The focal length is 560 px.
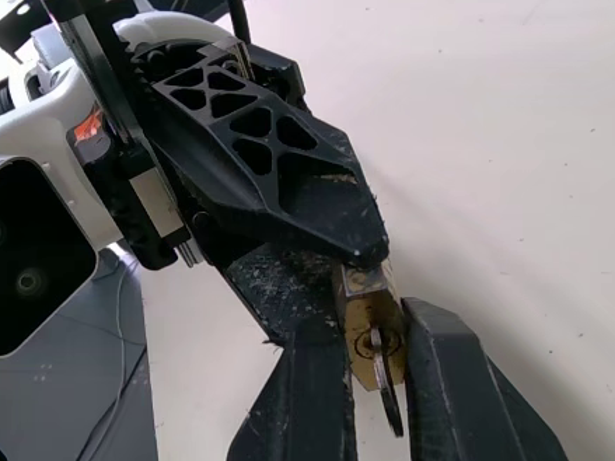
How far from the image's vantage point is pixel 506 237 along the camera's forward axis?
219 millimetres

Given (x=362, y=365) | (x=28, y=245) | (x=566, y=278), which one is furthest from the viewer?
(x=566, y=278)

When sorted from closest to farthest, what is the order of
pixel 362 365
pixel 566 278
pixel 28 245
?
pixel 362 365 < pixel 28 245 < pixel 566 278

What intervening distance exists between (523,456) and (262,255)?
0.086 metres

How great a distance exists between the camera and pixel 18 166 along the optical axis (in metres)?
0.135

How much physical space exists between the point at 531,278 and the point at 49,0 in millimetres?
171

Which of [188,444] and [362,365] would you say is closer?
[362,365]

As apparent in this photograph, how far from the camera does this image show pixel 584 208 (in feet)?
0.688

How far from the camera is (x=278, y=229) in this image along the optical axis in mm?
94

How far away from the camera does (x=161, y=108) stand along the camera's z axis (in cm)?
12.6

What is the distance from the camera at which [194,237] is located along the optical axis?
15.2 cm

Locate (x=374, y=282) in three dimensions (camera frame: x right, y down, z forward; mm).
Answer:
(11, 8, 88)

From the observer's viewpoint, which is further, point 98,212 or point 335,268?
point 98,212

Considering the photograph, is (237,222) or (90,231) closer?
(237,222)

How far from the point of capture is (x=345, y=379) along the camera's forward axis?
7.2cm

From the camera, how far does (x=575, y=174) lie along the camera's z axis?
0.734ft

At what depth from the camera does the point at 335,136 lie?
10.2 cm

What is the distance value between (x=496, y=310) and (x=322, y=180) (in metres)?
0.125

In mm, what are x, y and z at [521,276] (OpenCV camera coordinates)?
(80, 17, 202)

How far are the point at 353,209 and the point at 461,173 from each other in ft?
0.588

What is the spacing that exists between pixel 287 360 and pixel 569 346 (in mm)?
132

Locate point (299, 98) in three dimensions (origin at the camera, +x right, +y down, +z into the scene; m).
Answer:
(-0.002, -0.036, 0.153)

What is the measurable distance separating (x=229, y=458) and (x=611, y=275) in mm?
165
